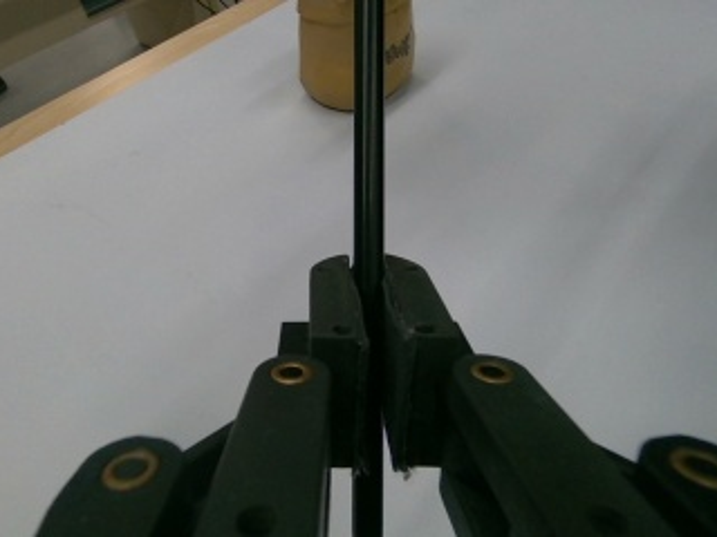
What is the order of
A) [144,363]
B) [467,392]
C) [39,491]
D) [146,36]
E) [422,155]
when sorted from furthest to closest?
[146,36] > [422,155] > [144,363] > [39,491] > [467,392]

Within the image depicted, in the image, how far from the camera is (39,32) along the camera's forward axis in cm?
119.0

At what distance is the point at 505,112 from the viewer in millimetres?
326

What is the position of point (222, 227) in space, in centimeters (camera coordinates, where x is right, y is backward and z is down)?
(-7.9, -27.8, -2.4)

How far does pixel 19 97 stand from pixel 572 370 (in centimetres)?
210.6

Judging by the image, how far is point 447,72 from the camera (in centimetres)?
36.5

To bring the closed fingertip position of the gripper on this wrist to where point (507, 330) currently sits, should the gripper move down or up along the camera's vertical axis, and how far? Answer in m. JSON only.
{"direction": "down", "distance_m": 0.020}

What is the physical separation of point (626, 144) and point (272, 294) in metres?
0.221

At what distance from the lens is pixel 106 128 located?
0.359 m

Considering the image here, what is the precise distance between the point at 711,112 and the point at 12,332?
0.416 meters

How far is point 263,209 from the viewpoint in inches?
11.23

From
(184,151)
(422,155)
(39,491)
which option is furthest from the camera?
(184,151)

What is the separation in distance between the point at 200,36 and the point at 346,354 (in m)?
0.518

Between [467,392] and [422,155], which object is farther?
[422,155]

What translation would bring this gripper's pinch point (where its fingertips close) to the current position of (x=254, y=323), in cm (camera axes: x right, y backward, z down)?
(-5.0, -11.9, 1.9)

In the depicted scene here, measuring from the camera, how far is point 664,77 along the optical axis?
0.335m

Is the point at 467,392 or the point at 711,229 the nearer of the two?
the point at 467,392

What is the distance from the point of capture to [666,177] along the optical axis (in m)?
0.275

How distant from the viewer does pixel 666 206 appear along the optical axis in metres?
0.260

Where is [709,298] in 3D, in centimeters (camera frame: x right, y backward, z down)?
(15.1, -22.3, 1.3)

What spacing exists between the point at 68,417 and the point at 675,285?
0.278 m

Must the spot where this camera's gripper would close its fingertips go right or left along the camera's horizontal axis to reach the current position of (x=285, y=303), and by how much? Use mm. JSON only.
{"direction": "left", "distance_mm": 36}

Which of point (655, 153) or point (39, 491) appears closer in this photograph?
point (39, 491)

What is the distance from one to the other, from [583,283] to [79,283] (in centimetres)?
26.0

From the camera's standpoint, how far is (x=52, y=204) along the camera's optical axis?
0.306 m

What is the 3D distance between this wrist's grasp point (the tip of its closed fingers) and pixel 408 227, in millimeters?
157

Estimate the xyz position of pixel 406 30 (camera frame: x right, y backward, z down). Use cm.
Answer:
(3.1, -32.7, -15.9)
